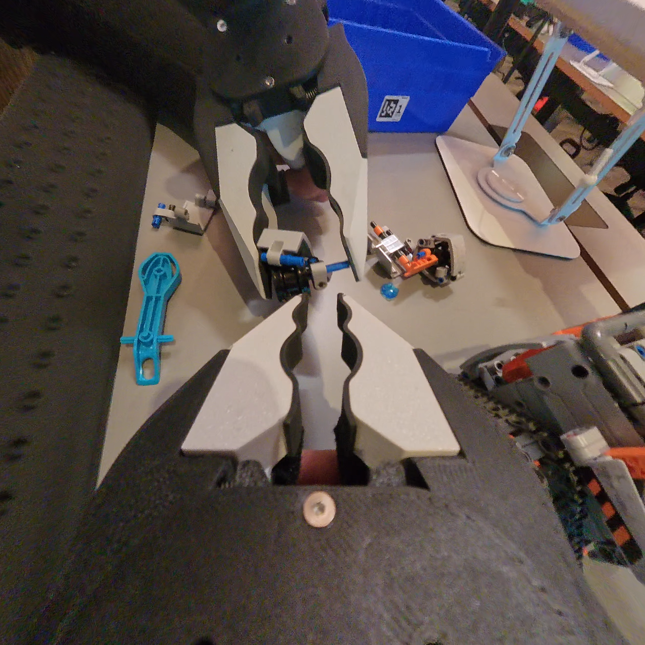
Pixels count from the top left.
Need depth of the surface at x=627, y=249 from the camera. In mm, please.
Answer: 394 millimeters.
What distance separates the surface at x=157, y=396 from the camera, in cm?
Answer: 16.3 centimeters.
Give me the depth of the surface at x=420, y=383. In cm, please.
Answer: 8.1 centimeters.
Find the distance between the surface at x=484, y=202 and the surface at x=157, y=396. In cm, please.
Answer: 41.9 centimeters.
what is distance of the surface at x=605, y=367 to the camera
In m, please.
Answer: 0.104 meters.
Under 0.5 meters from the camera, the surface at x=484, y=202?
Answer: Yes.
